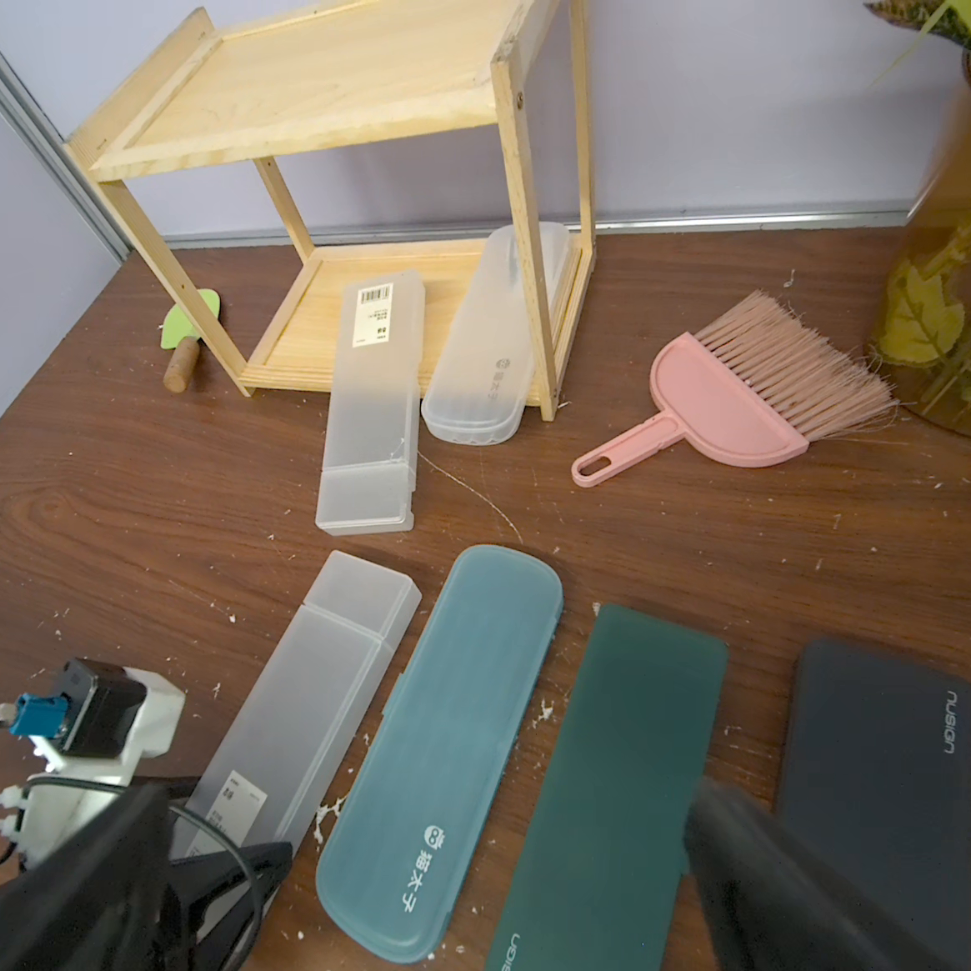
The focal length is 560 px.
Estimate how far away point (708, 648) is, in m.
0.304
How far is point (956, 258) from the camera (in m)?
0.302
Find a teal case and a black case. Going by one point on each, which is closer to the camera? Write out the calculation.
Teal case: at (394, 863), depth ≈ 30.1 cm
Black case: at (878, 765), depth ≈ 25.7 cm
Compare the depths: 25.7 < 30.1
Answer: black case
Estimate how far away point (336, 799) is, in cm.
34.4
